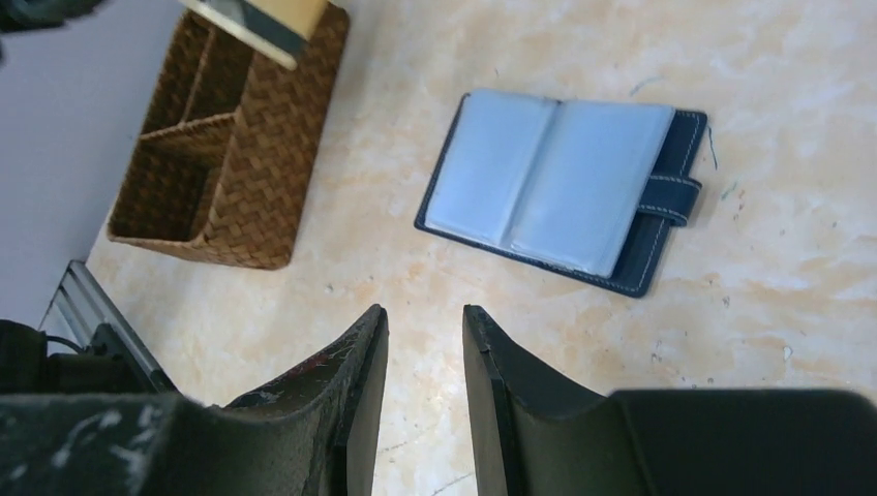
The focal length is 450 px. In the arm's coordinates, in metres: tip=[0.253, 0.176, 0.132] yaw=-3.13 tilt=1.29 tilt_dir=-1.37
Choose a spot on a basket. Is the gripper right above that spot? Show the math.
Basket: pixel (217, 133)
Where the gripper would land: (551, 356)
Offset right in the picture: about -0.262 m
Offset up in the picture: about 0.207 m
Picture right, in the arm's axes = (cos(yaw), sin(yaw)) = (cos(-3.13), sin(-3.13)) = (-1.000, -0.012)
Picture up, in the arm's axes = (-sin(yaw), cos(yaw)) = (0.012, -1.000)
Move = offset right * picture right + offset up * picture up = -0.262 * (-1.000, -0.012) + 0.207 * (0.012, -1.000) = (0.264, -0.204) m
Target = tip + move = (0.253, 0.176) + (0.264, -0.204) = (0.517, -0.028) m
Distance to move = sqrt(0.264^2 + (-0.204)^2) = 0.334 m
Lined up (within 0.02 m)? 0.334 >= 0.02, so no
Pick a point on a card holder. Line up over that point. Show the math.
Card holder: pixel (568, 190)
Where the gripper would land: (551, 356)
Offset right in the picture: about 0.025 m
Offset up in the picture: about 0.087 m
Picture right, in the arm's axes = (cos(yaw), sin(yaw)) = (cos(-3.13), sin(-3.13)) = (-1.000, -0.012)
Picture up, in the arm's axes = (-sin(yaw), cos(yaw)) = (0.012, -1.000)
Move = offset right * picture right + offset up * picture up = 0.025 * (-1.000, -0.012) + 0.087 * (0.012, -1.000) = (-0.024, -0.087) m
Target = tip + move = (0.253, 0.176) + (-0.024, -0.087) = (0.229, 0.089) m
Distance to move = sqrt((-0.024)^2 + (-0.087)^2) = 0.090 m
Lined up before moving (within 0.02 m)? 0.090 >= 0.02, so no
